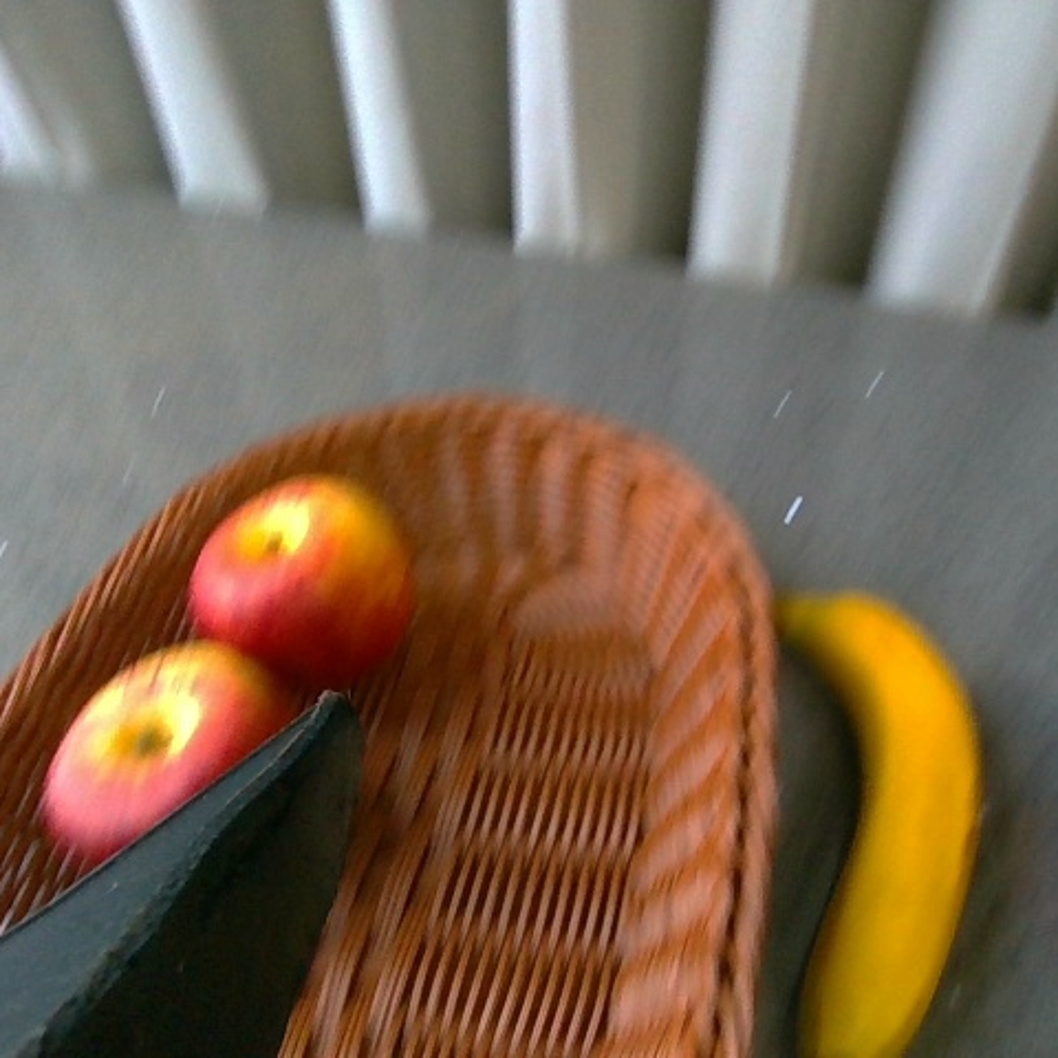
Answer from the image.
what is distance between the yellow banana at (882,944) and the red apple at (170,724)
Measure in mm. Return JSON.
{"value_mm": 219}

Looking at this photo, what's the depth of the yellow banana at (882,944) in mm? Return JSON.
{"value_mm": 260}

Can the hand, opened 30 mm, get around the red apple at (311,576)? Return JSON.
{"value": false}

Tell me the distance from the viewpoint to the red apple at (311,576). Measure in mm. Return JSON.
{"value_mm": 292}

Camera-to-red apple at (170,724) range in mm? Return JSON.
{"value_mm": 255}

